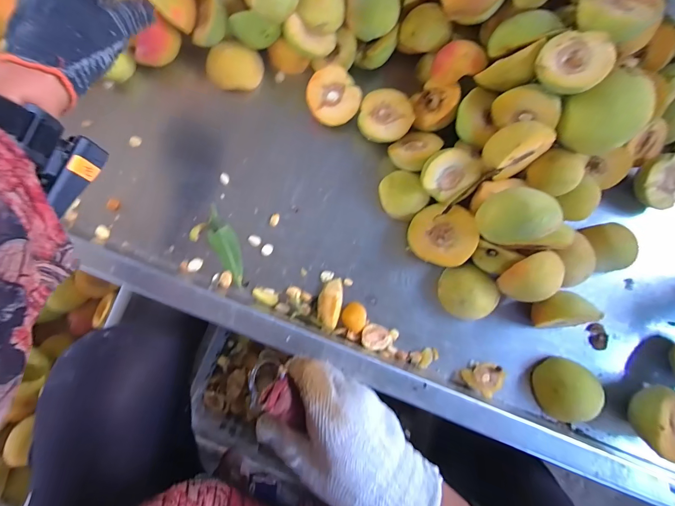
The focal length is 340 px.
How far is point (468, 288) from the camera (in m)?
0.37
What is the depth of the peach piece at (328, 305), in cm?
39.1
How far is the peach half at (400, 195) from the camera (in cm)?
41.2
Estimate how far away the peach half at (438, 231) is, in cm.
39.8
